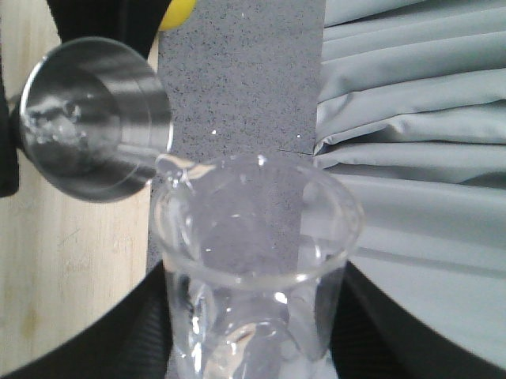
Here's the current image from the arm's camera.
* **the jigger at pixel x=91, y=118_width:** 1.7 inches
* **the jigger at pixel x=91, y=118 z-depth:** 5.0 inches
